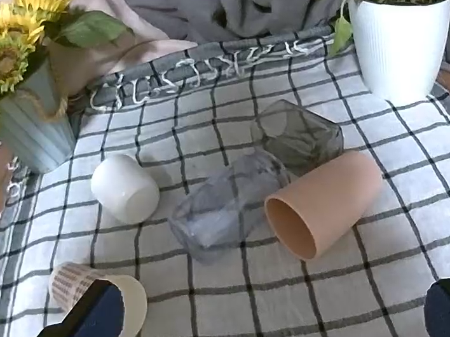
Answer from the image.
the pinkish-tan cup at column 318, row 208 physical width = 7 cm
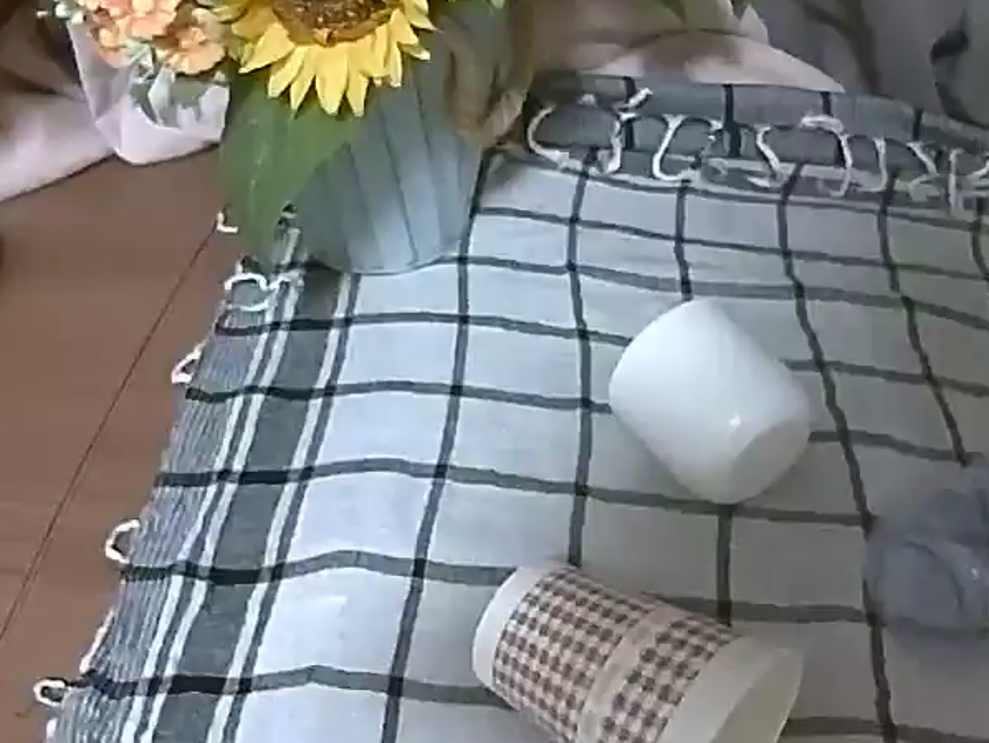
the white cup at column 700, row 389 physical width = 8 cm
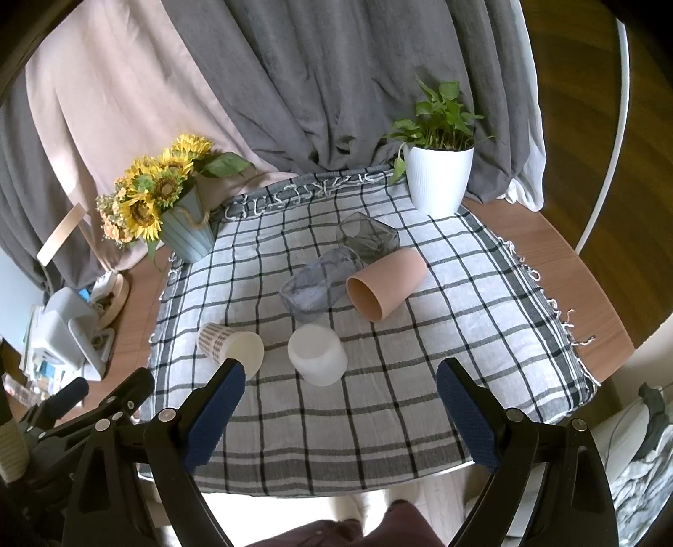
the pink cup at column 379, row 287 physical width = 6 cm
